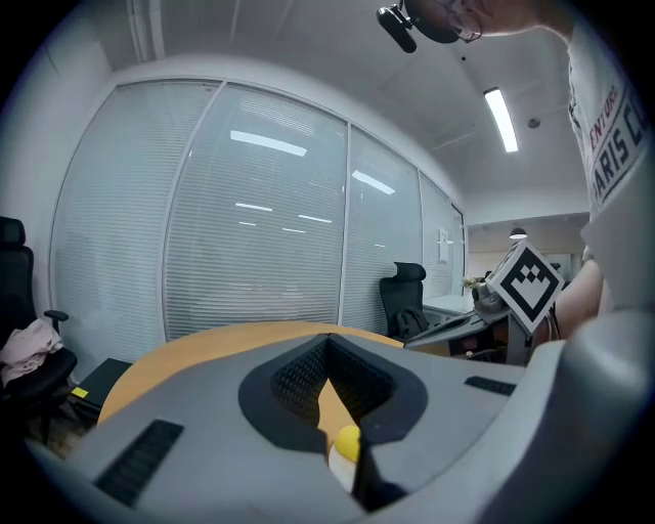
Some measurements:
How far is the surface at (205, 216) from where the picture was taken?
67.0 centimeters.
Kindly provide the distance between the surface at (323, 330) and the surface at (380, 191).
117.0 centimeters.
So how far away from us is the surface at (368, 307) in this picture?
114.6 centimeters.
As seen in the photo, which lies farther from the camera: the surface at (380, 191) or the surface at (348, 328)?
The surface at (380, 191).
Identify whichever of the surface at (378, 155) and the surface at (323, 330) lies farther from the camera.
The surface at (378, 155).
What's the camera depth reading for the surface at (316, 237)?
96.7 centimeters.
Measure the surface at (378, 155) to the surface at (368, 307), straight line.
137.7 centimeters.
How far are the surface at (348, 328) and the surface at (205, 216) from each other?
97.9 centimeters.
